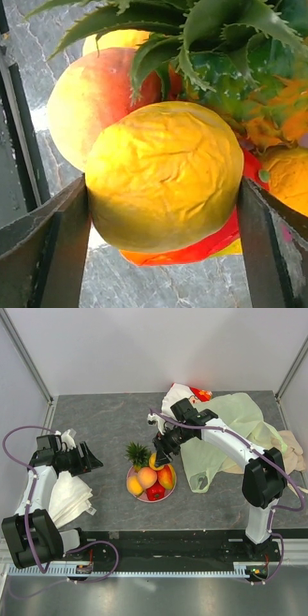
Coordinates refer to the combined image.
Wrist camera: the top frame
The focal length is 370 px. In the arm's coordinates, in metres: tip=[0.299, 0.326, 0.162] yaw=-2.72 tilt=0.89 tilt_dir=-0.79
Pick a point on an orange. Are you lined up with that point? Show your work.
Orange: pixel (164, 175)
Going straight down, the gripper lands at: (165, 188)
Error right in the image ~ 0.009 m
Error up in the image ~ 0.009 m
Image right, in the arm's axes = (cos(yaw), sin(yaw)) = (cos(-2.72), sin(-2.72)) = (-0.912, -0.409)
Image up, in the arm's axes = (-sin(yaw), cos(yaw)) = (0.409, -0.912)
Move = error right * image right + error up * image up = 0.009 * (-0.912, -0.409) + 0.009 * (0.409, -0.912) = (-0.005, -0.012) m
New position = tip + move = (0.299, 0.326) + (-0.005, -0.012) = (0.294, 0.314) m
Length of the move = sqrt((-0.005)**2 + (-0.012)**2) = 0.013 m
Lined up (within 0.02 m)? 0.013 < 0.02, so yes
